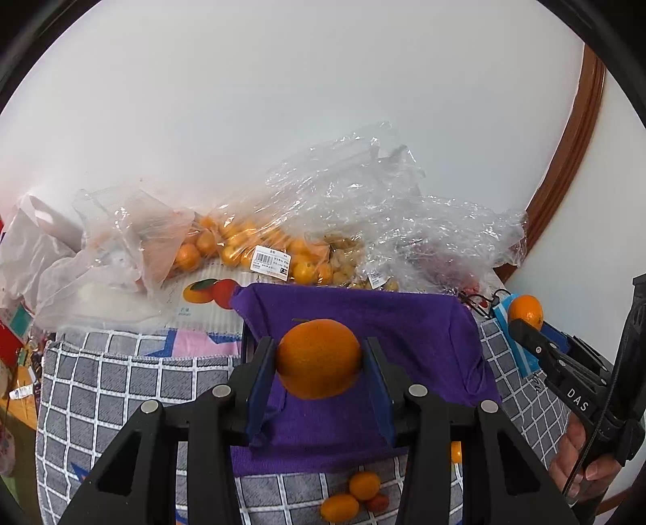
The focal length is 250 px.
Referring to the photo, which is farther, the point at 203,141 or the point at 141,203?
the point at 203,141

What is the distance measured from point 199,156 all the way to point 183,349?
269 mm

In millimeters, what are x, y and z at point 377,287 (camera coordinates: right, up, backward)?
(87, -10, -361)

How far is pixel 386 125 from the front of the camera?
1.032ft

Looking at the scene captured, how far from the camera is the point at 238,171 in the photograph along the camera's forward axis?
1.101ft

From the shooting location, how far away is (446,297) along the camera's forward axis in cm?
36.1

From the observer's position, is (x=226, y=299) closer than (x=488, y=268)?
Yes

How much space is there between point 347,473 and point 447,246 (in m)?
0.317

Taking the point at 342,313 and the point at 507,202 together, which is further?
the point at 507,202

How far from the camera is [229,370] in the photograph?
244 mm

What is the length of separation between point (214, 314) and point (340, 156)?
24.5 cm

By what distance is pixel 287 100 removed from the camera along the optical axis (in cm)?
26.9

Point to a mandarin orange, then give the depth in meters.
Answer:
(318, 358), 0.103 meters

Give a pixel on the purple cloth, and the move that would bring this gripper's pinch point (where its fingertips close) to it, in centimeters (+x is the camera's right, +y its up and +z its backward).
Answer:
[363, 322], offset (6.1, -2.2, -20.0)

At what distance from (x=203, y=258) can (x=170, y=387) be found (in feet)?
0.643

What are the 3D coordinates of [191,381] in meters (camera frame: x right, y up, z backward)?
(-0.136, -0.108, -0.226)

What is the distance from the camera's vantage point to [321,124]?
0.998 ft

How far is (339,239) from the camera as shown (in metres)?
0.373

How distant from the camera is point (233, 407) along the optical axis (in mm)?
70
